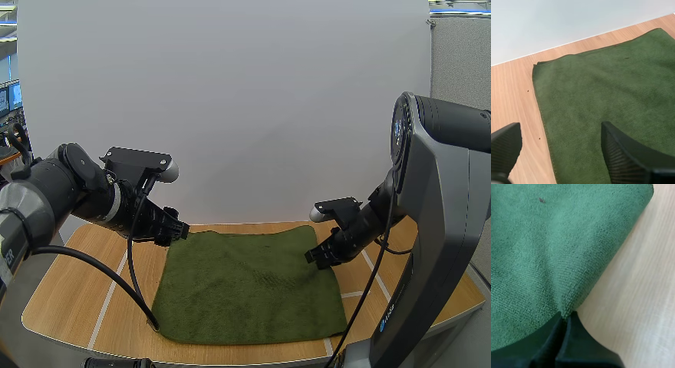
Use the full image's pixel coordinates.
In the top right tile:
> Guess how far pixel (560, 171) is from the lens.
0.265 m.
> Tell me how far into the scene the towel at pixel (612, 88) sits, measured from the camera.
0.347 m.
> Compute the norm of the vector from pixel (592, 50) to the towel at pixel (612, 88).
0.133 m.
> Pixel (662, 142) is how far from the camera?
0.277 m.
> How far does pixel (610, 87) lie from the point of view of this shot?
0.347 m.
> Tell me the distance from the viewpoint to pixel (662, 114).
0.312 m.
